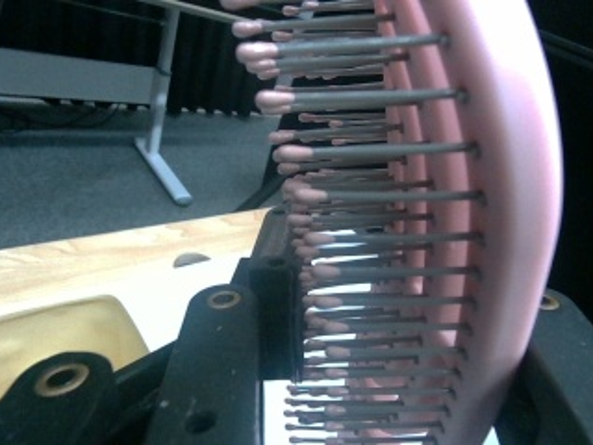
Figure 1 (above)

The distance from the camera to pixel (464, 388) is 6.6 cm.
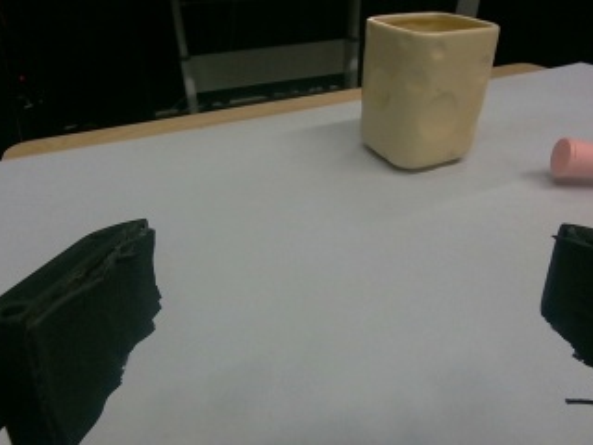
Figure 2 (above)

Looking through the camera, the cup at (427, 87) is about 29.5 cm away.
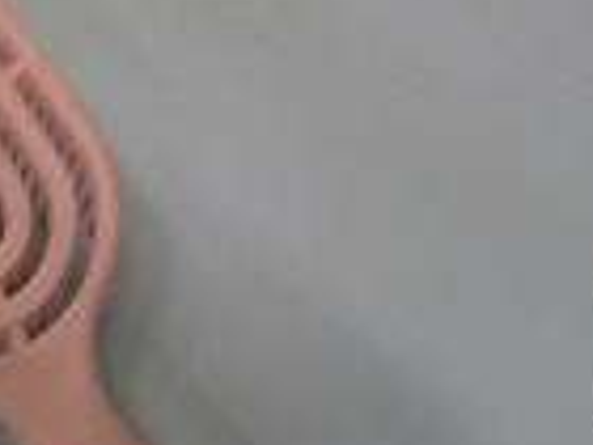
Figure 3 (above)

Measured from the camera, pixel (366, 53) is 28.3 cm away.
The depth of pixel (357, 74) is 27.8 cm.
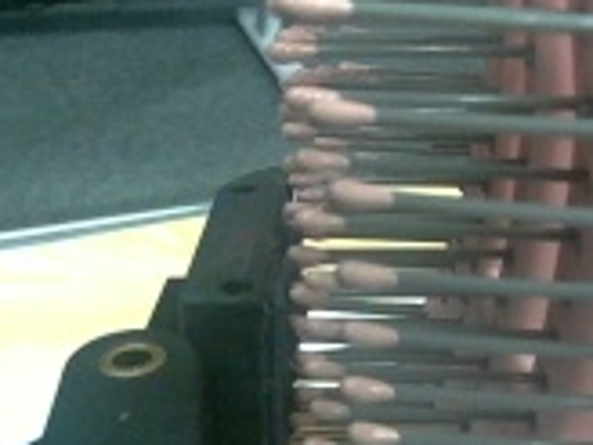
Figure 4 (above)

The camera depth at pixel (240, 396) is 7.7 cm.
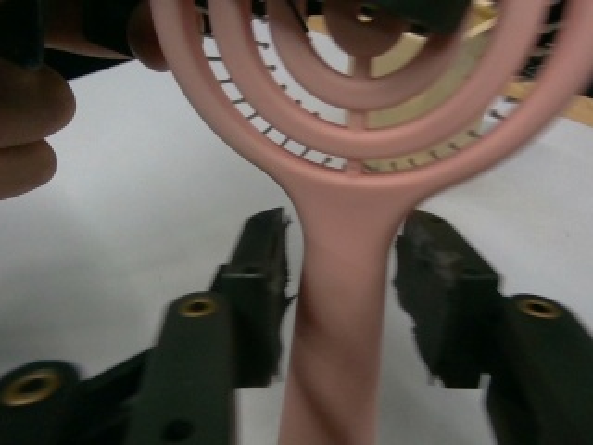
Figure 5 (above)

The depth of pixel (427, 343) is 7.8 cm.
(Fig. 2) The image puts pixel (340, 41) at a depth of 182.2 cm.
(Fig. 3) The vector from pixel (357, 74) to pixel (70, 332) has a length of 13.0 cm.
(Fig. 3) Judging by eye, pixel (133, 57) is 25.6 cm from the camera.
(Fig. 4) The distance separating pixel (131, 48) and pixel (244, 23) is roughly 28.6 cm.
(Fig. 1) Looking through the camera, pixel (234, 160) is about 204.2 cm away.
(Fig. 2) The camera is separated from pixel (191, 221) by 29.2 cm.
